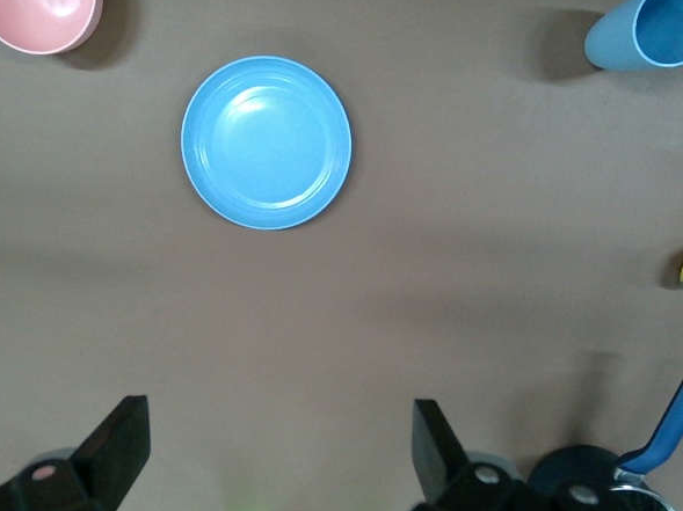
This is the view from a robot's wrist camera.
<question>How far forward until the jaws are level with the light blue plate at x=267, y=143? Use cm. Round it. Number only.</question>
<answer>40</answer>
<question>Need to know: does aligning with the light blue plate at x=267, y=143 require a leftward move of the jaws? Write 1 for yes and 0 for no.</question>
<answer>1</answer>
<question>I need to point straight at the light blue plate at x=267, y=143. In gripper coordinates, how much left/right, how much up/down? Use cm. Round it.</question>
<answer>left 4, up 14</answer>
